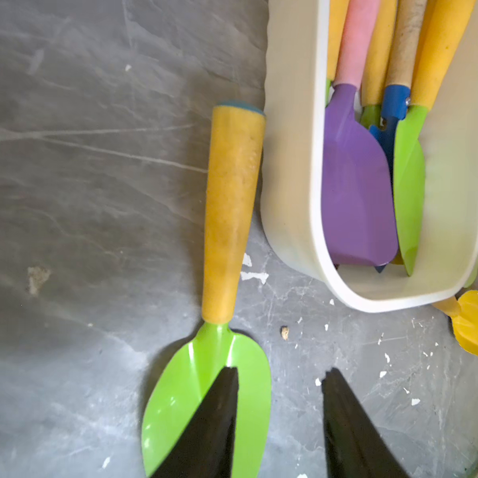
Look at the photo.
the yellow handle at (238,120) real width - 2.2 cm
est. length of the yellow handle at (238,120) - 10.0 cm
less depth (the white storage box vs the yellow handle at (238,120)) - the yellow handle
